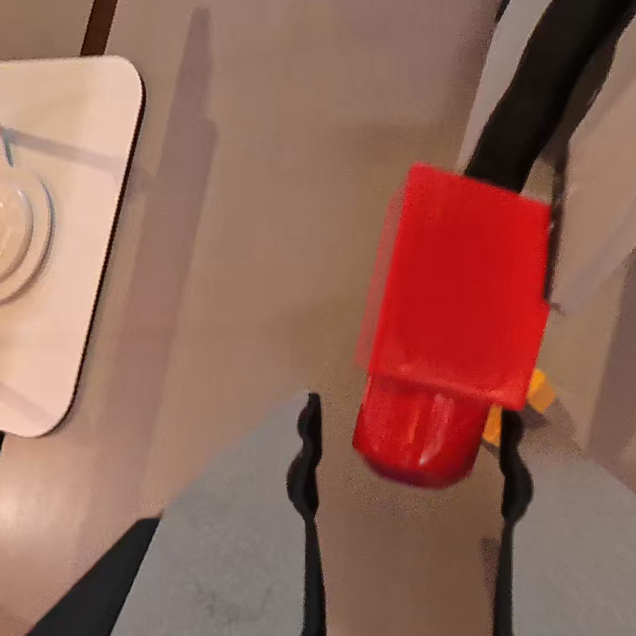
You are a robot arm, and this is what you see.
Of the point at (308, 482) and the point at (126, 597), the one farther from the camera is the point at (308, 482).
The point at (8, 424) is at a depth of 362 millimetres.
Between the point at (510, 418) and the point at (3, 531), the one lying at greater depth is the point at (3, 531).
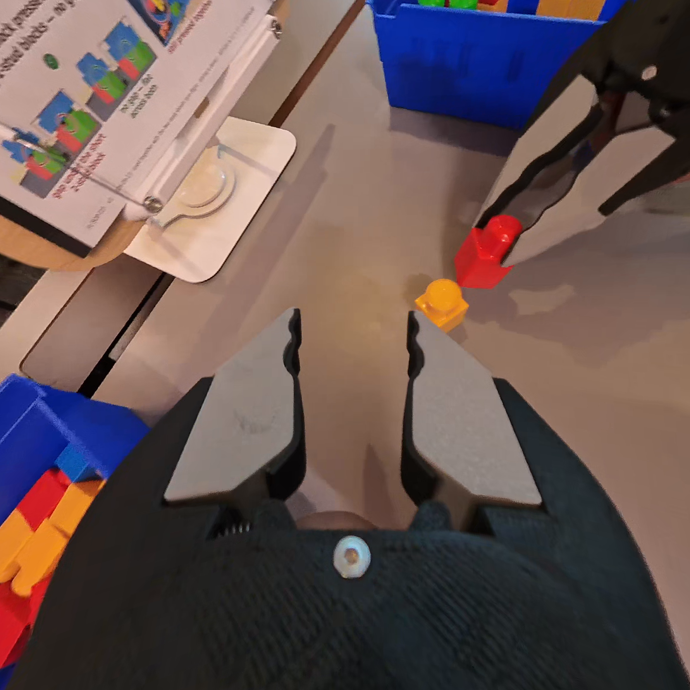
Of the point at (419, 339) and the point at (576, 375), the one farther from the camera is the point at (576, 375).
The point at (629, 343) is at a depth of 250 millimetres.
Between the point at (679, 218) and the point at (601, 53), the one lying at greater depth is the point at (679, 218).
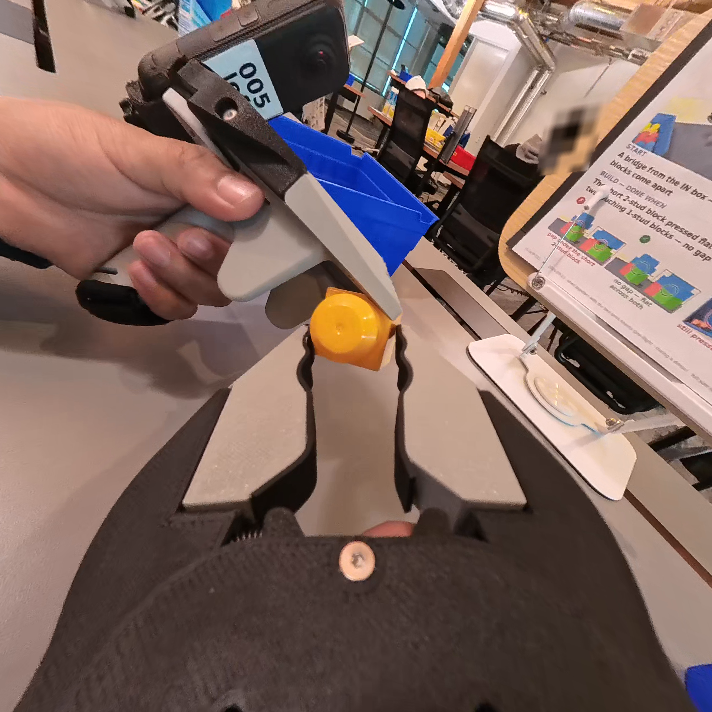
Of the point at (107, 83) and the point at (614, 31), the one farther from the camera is the point at (614, 31).
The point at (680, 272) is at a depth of 239 millimetres.
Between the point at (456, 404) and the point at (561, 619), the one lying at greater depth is the point at (456, 404).
